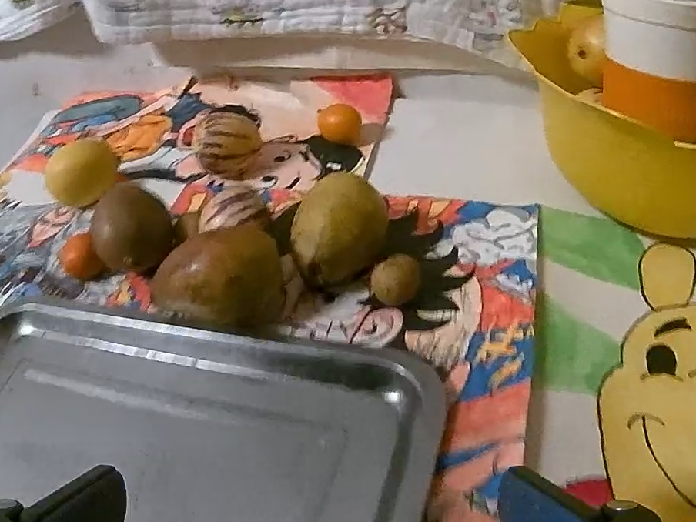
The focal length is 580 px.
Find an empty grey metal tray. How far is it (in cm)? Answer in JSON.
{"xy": [167, 411], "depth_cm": 30.0}
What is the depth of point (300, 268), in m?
0.320
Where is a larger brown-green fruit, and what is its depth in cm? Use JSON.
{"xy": [338, 228], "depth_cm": 31.0}
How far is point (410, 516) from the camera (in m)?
0.228
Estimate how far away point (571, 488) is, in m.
0.231
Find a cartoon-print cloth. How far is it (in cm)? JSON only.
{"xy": [490, 296], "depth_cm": 31.1}
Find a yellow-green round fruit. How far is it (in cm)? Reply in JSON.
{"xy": [80, 170], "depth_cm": 41.4}
